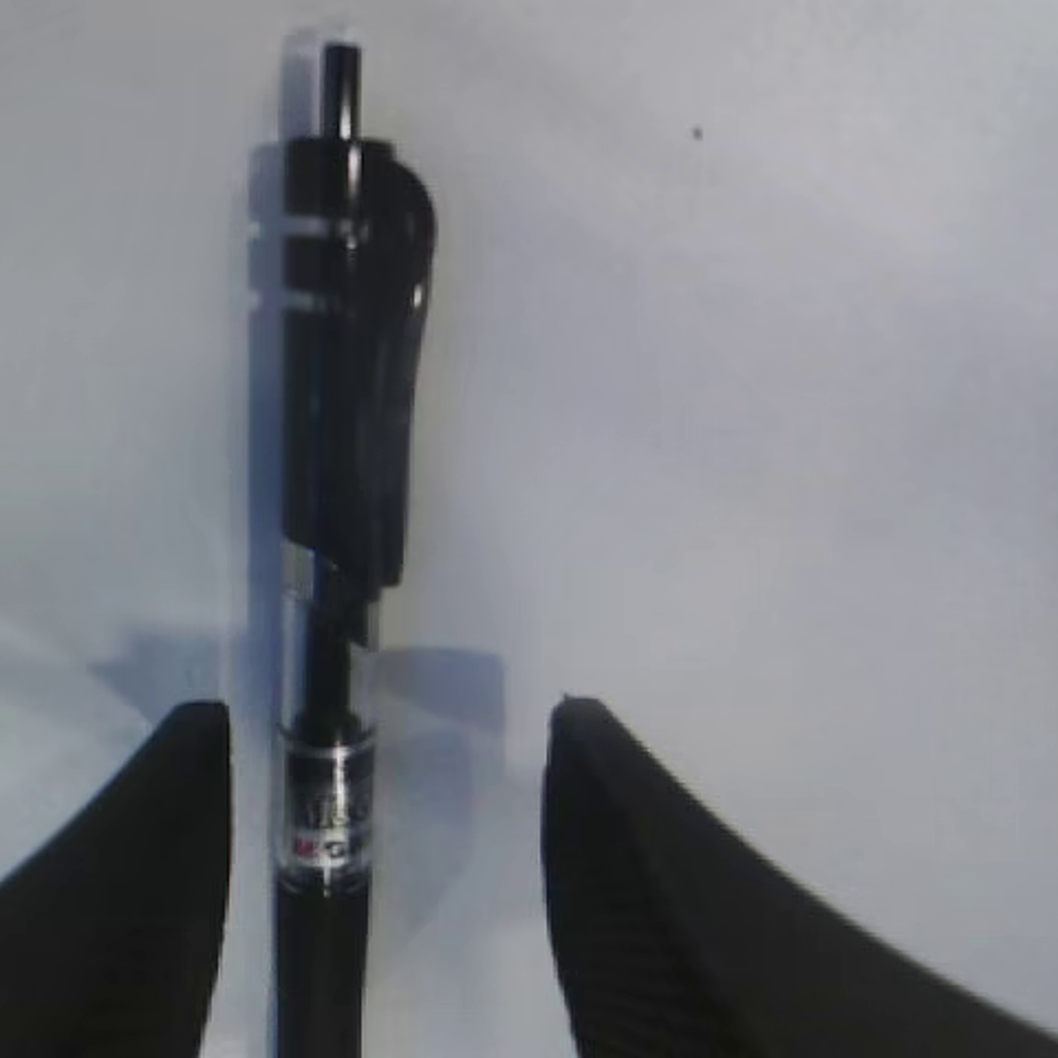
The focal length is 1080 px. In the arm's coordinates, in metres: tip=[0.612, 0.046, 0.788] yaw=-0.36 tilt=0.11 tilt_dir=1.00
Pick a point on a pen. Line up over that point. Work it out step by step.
Pen: at (360, 241)
Going straight down, the gripper lands at: (388, 756)
Gap right in the picture ≈ -0.003 m
Gap up in the picture ≈ 0.057 m
Picture right, in the arm's axes = (cos(yaw), sin(yaw)) = (cos(-0.36), sin(-0.36)) = (0.936, -0.352)
Picture up, in the arm's axes = (-sin(yaw), cos(yaw)) = (0.352, 0.936)
Move = gap right * picture right + gap up * picture up = -0.003 * (0.936, -0.352) + 0.057 * (0.352, 0.936) = (0.017, 0.054) m
New position = tip + move = (0.612, 0.046) + (0.017, 0.054) = (0.629, 0.100) m
Length of the move = sqrt(0.017^2 + 0.054^2) = 0.057 m
Lined up to begin with (within 0.02 m)? 0.057 >= 0.02, so no
